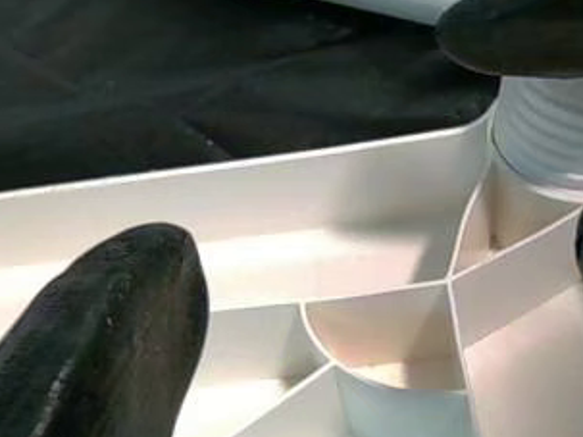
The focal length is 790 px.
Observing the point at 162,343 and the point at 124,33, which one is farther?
the point at 124,33

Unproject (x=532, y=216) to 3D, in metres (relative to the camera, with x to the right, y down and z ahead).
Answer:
(0.063, 0.000, 0.204)

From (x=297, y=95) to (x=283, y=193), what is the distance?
0.07 metres

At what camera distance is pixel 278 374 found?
0.21 m

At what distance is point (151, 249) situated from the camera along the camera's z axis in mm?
90

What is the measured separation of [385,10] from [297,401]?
18.0 centimetres

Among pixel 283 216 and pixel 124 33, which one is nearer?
pixel 283 216

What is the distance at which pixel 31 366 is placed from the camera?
6.8cm

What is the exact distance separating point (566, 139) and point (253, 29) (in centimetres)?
17.4

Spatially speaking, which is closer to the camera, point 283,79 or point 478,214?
point 478,214

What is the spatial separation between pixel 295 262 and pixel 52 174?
0.10 m

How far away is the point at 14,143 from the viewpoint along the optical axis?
0.29 metres

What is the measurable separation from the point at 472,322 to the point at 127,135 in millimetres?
153

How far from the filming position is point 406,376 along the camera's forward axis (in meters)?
0.20

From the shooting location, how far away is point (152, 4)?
35.0 cm

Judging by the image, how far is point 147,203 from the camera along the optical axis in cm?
23.7

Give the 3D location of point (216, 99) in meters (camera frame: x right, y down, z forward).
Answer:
(-0.028, -0.046, 0.298)

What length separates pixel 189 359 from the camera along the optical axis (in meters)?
0.10

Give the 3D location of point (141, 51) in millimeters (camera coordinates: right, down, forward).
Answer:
(-63, -70, 325)

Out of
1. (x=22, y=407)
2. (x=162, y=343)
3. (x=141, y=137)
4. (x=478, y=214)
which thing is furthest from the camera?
(x=141, y=137)

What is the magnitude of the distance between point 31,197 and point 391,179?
10.8 cm

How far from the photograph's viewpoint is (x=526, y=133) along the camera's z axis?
196 millimetres

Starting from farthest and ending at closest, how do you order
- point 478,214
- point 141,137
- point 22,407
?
point 141,137 > point 478,214 > point 22,407
